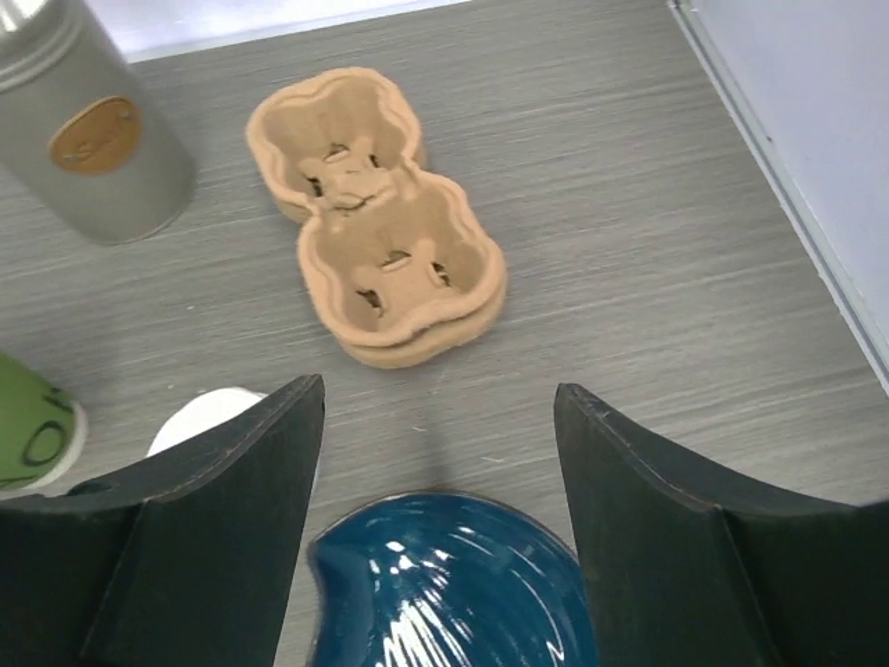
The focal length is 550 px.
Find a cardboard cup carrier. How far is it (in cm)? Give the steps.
Pixel: (377, 224)
Edges: (298, 248), (453, 182)
Size in the image = √((453 − 298)² + (248 − 182)²) = 168 px
True size ≈ 9.8 cm
Depth = focal length × true size ÷ size in the image = 550 × 9.8 ÷ 168 = 32.1 cm
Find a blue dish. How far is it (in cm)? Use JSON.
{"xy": [445, 585], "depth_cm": 26.3}
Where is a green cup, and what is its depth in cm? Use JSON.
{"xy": [35, 432], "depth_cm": 29.7}
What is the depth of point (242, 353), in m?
0.357
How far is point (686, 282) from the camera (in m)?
0.361
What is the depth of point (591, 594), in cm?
11.4
